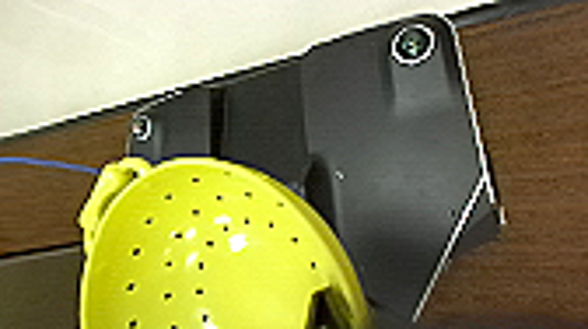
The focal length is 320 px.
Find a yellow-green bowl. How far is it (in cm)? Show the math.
Location: (197, 257)
Endpoints: (85, 243), (337, 243)
Size in the image = 337 − 85 = 252 px
True size ≈ 11.9 cm
Distance = focal length × true size / size in the image = 320 × 11.9 / 252 = 15.1 cm
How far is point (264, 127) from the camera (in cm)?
58.1
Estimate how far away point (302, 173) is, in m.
0.462
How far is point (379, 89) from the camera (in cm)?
44.8
